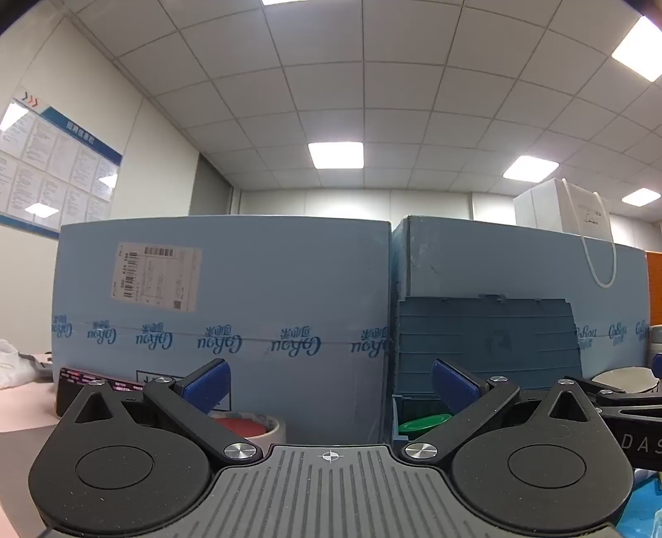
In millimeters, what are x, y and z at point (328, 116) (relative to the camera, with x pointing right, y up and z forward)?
(-38, 1547, 2514)

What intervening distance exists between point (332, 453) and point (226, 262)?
0.981 feet

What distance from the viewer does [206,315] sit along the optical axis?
32.4cm

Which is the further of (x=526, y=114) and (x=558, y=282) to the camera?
(x=526, y=114)

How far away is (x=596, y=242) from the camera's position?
31.6cm

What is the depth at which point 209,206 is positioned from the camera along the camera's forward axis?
3536 mm

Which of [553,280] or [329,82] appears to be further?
[329,82]

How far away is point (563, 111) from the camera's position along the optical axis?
1.81 metres

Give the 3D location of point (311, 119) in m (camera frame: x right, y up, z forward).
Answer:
(-0.192, 1.546, 2.569)

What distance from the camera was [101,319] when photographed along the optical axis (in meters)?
0.32

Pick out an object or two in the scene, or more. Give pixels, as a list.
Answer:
- pale worktop (25, 418)
- dark flat box (70, 393)

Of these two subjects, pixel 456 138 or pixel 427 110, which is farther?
pixel 456 138

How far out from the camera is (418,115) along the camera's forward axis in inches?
94.47

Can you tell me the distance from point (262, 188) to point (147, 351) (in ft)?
13.90

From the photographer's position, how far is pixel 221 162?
3.41 m

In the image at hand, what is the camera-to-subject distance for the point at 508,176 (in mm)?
3257

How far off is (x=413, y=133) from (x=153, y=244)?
2960mm

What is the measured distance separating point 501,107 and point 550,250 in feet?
8.46
